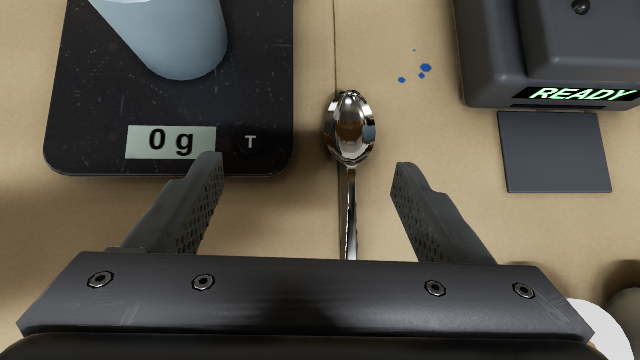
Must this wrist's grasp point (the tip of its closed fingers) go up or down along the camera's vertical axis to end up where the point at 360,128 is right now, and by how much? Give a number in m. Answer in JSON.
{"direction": "up", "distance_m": 0.038}

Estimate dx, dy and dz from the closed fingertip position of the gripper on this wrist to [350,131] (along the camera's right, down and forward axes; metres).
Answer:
(0.029, -0.035, 0.092)

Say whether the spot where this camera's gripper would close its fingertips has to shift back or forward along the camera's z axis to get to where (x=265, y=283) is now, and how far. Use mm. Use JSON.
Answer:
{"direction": "back", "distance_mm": 94}

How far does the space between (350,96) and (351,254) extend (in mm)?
121

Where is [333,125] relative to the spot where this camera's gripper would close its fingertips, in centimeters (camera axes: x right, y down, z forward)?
(1.6, -4.0, 8.9)

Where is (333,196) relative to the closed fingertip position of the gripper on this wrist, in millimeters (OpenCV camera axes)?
(15, 16, 83)

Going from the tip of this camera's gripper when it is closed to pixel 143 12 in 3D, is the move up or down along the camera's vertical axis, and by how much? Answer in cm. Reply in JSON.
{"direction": "up", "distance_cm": 8.3}

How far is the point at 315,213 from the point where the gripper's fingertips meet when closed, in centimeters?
8.4

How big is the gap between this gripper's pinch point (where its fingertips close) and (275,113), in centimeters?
9.1

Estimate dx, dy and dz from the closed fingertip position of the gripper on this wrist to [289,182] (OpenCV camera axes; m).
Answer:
(-0.018, 0.005, 0.083)

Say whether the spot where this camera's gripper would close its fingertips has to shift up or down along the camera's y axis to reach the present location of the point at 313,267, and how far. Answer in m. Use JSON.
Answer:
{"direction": "down", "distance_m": 0.023}

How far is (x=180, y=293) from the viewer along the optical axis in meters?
0.065

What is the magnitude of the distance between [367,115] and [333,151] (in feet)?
0.131

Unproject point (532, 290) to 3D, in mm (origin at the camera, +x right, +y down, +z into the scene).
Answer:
(48, 25, 74)

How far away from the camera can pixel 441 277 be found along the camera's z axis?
75 mm

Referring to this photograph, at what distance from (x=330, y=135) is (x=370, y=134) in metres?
0.031

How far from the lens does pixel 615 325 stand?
0.204 m

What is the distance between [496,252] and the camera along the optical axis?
9.78 inches

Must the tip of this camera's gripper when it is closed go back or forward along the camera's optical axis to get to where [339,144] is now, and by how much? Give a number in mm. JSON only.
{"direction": "forward", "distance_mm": 88}

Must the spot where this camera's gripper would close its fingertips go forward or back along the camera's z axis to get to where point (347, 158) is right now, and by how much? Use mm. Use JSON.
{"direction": "forward", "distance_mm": 83}
